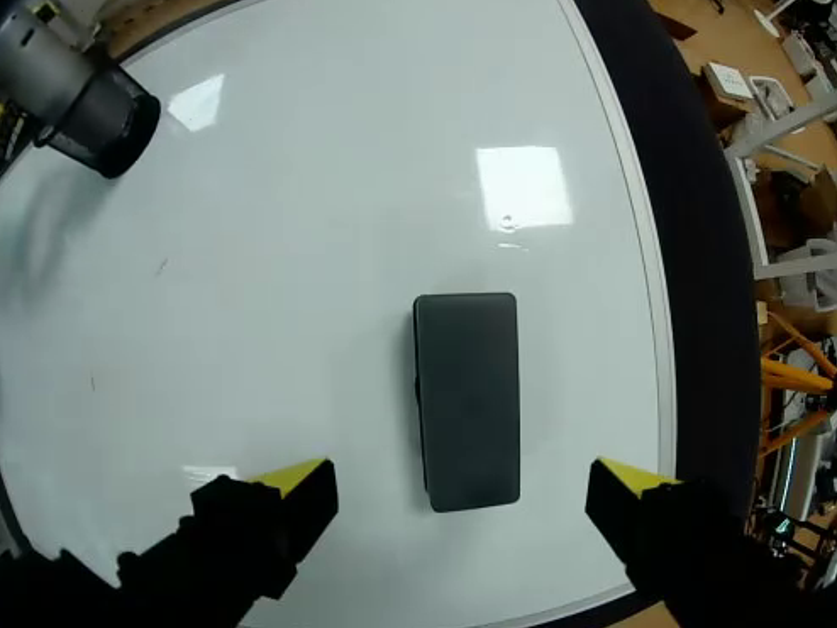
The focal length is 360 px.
Can you measure the dark border strip at column 663, row 219 to the eraser at column 466, row 400, in cm?
19.5
How much jaw opening does the eraser require, in cm?
4.6
I'd like the distance from the camera to the dark border strip. [cm]
21.8
